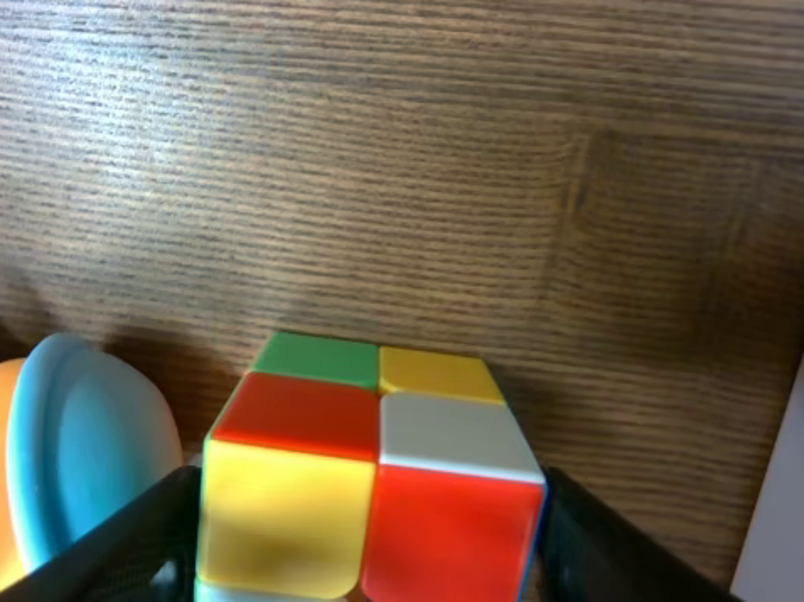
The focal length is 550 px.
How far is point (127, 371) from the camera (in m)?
0.113
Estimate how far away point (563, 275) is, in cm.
12.2
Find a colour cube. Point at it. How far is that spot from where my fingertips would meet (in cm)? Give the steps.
Where the fingertips would meet: at (367, 494), depth ~ 9.5 cm
Colour cube: at (375, 493), depth ~ 7.9 cm
Ahead = object depth - fingertip depth = 7.9 - 9.5 = -1.6 cm
Right of the fingertips ~ 0.1 cm
Down from the fingertips ~ -0.6 cm
Total distance = sqrt(ahead**2 + right**2 + down**2) = sqrt((-1.6)**2 + 0.1**2 + (-0.6)**2) = 1.7 cm
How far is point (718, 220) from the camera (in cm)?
11.8
